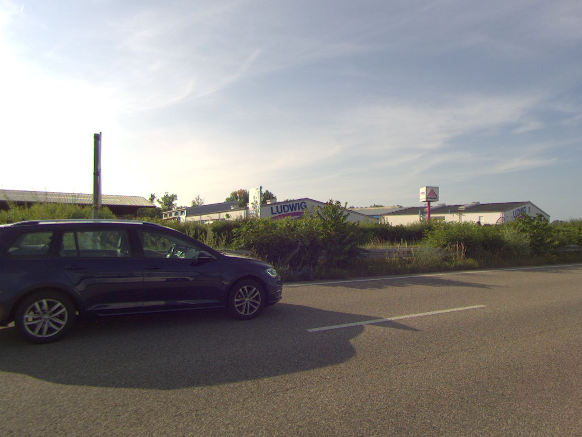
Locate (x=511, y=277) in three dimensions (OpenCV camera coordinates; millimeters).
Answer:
(6209, 1602, 10755)

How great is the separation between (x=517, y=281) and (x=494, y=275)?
1084 mm

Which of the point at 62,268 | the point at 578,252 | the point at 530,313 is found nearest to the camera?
the point at 62,268

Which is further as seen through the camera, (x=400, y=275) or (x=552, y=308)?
(x=400, y=275)

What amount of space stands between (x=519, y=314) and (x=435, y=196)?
54.0 metres

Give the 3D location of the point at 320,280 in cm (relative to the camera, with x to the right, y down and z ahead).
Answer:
(73, 148, 960)

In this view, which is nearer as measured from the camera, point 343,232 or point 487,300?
point 487,300

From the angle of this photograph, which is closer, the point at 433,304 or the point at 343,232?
the point at 433,304

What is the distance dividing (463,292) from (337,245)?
4.07m

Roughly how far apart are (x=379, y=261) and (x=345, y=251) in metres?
1.29

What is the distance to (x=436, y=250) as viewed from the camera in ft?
42.0

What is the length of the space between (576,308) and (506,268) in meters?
6.48

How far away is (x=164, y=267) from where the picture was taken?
5.49 m

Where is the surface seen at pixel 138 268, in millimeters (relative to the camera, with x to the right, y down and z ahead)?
(-2058, 650, 5300)

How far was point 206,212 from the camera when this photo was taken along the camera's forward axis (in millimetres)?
71934

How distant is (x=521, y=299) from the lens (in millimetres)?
7708

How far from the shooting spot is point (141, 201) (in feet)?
200

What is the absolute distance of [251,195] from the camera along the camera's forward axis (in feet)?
154

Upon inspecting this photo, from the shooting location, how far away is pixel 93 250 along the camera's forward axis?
5.10 m

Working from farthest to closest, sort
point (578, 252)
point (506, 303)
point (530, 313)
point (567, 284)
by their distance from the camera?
1. point (578, 252)
2. point (567, 284)
3. point (506, 303)
4. point (530, 313)

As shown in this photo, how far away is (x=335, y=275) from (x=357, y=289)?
200 cm

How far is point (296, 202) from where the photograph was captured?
60533 mm

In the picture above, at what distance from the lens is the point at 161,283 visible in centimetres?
553
